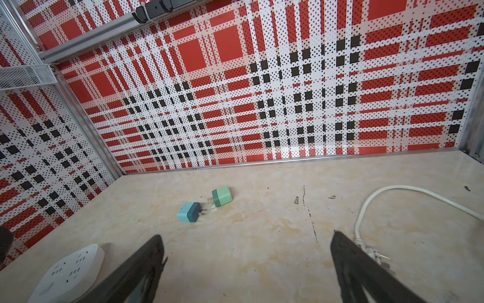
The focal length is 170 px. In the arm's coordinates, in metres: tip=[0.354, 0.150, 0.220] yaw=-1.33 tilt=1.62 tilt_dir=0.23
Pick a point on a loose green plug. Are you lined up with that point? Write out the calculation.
Loose green plug: pixel (222, 196)
Spot straight below the gripper: below the picture
Gap right in the picture ~ -0.097 m
Gap up in the picture ~ 0.277 m
Picture right, in the arm's axes = (cos(yaw), sin(yaw)) = (cos(-1.33), sin(-1.33)) = (0.238, -0.971)
Picture up, in the arm's axes = (-sin(yaw), cos(yaw)) = (0.971, 0.238)
Move = gap right * picture right + gap up * picture up = -0.097 * (0.238, -0.971) + 0.277 * (0.971, 0.238) = (0.246, 0.160) m
Target = tip + move = (0.354, 0.150) + (0.246, 0.160) = (0.600, 0.310) m
Distance to move = sqrt(0.246**2 + 0.160**2) = 0.293 m
Lined up (within 0.02 m)? 0.293 >= 0.02, so no
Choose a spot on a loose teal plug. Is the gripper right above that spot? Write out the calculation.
Loose teal plug: pixel (187, 212)
Spot straight below the gripper: below the picture
Gap right in the picture ~ -0.179 m
Gap up in the picture ~ 0.246 m
Picture right, in the arm's axes = (cos(yaw), sin(yaw)) = (cos(-1.33), sin(-1.33)) = (0.238, -0.971)
Picture up, in the arm's axes = (-sin(yaw), cos(yaw)) = (0.971, 0.238)
Move = gap right * picture right + gap up * picture up = -0.179 * (0.238, -0.971) + 0.246 * (0.971, 0.238) = (0.196, 0.232) m
Target = tip + move = (0.354, 0.150) + (0.196, 0.232) = (0.550, 0.382) m
Distance to move = sqrt(0.196**2 + 0.232**2) = 0.304 m
Lined up (within 0.02 m)? 0.304 >= 0.02, so no
